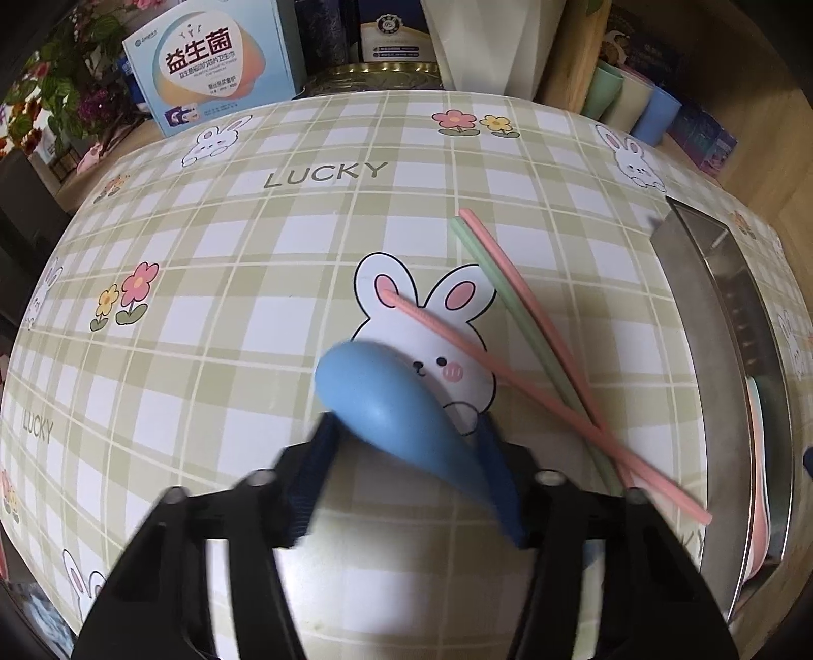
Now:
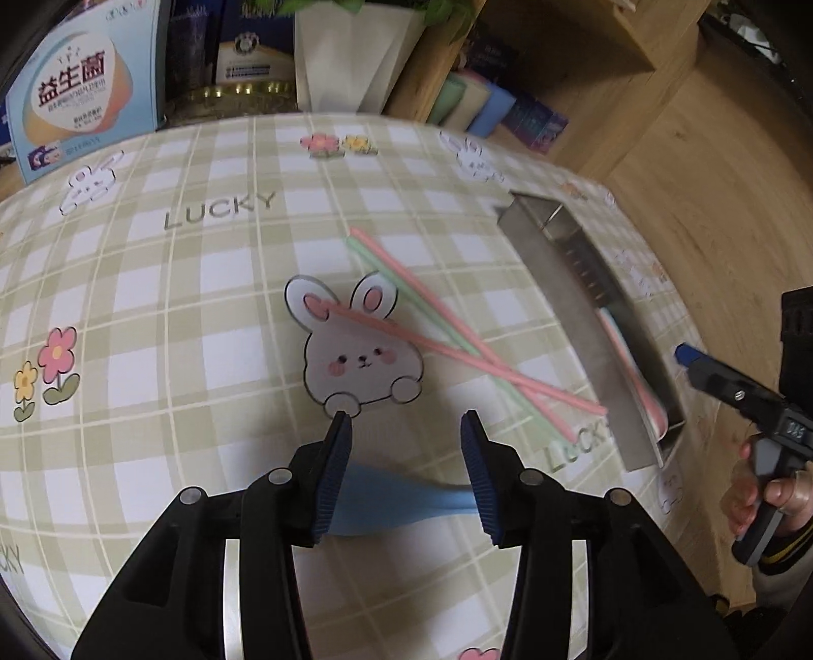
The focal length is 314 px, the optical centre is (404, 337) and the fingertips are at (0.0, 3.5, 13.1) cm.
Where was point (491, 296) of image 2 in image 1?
[620, 327]
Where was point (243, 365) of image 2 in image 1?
[284, 335]
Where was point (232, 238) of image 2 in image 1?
[324, 204]
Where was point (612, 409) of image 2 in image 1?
[716, 519]
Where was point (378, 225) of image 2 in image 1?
[498, 212]
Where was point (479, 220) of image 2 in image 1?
[629, 229]
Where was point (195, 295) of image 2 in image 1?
[267, 254]
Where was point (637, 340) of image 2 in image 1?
[778, 429]
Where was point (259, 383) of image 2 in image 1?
[291, 359]
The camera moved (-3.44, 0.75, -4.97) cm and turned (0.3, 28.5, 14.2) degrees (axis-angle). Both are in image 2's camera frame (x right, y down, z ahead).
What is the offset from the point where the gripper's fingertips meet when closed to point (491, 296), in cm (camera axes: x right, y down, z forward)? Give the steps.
In image 1: (620, 327)
Lens distortion: too large to triangulate
Estimated depth ≈ 23.7 cm
Right of the camera ≈ 6.8 cm
Down from the camera ≈ -3.3 cm
Offset = (right, down, depth) - fingertips = (6.8, -3.3, 23.7) - (0.0, 3.5, 13.1) = (6.8, -6.8, 10.6) cm
Would the fingertips close on that exact spot? no
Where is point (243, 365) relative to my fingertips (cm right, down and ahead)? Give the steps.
In image 1: (284, 335)
Lens distortion: large, but it has little effect on this depth
Corrected for the turn = (284, 335) rotated by (-0.3, -28.5, -14.2) degrees = (45, 404)
Shift in x = 45 - 243 = -198 px
Pixels from centre = 45 - 404 = -359 px
Depth = (focal length * move right - pixels from centre * move ahead) / shift = (314 * (-3.44) - (-359) * (-4.97)) / (-198) = (-1080.16 - 1784.23) / (-198) = -2864.39 / (-198) = 14.5 cm
Right of the camera ≈ -8.3 cm
Down from the camera ≈ 1.4 cm
Offset = (right, down, depth) - fingertips = (-8.3, 1.4, 14.5) - (0.0, 3.5, 13.1) = (-8.3, -2.1, 1.4) cm
Would the fingertips close on that exact spot? no
